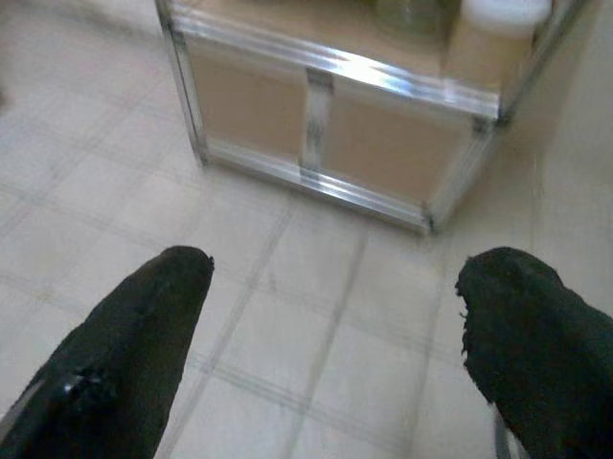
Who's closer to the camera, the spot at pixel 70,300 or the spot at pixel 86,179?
the spot at pixel 70,300

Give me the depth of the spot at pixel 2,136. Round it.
roughly 43 inches

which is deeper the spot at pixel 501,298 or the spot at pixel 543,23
the spot at pixel 543,23

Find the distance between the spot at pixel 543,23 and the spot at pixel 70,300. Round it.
roughly 39 inches

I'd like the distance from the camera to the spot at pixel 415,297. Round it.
roughly 33 inches

